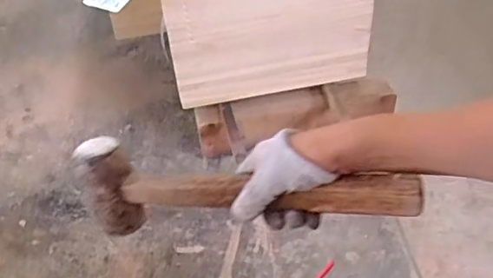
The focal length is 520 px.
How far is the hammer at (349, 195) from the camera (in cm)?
50.3
